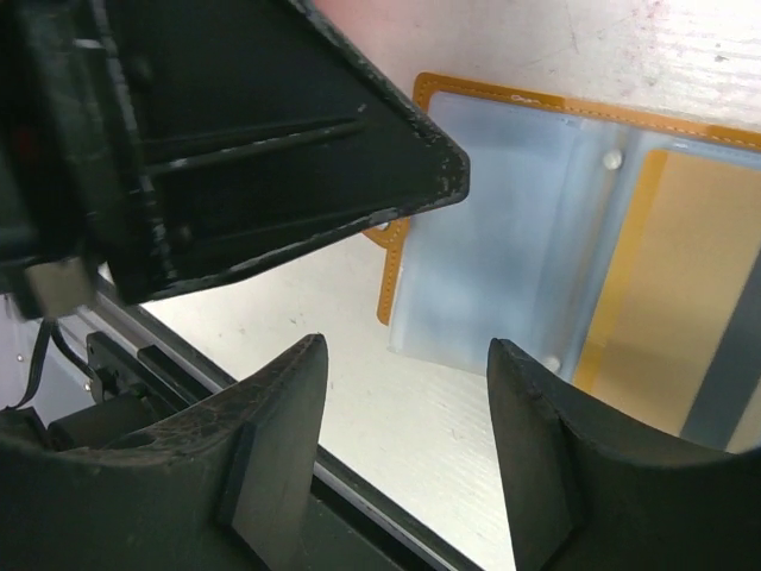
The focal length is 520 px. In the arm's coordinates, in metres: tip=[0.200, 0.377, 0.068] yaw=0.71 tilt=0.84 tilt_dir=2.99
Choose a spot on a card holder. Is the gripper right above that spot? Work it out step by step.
Card holder: pixel (687, 255)
Going straight down, the gripper lands at: (499, 299)
Offset right in the picture ≈ 0.061 m
Offset up in the picture ≈ 0.025 m
Picture right, in the arm's axes = (cos(yaw), sin(yaw)) = (cos(0.71), sin(0.71)) = (0.758, 0.652)
Picture up, in the arm's axes = (-sin(yaw), cos(yaw)) = (-0.652, 0.758)
Move = offset right * picture right + offset up * picture up = 0.061 * (0.758, 0.652) + 0.025 * (-0.652, 0.758) = (0.030, 0.059) m
New position = tip + move = (0.200, 0.377) + (0.030, 0.059) = (0.230, 0.436) m
Distance to move = sqrt(0.030^2 + 0.059^2) = 0.066 m
Lined up (within 0.02 m)? 0.066 >= 0.02, so no
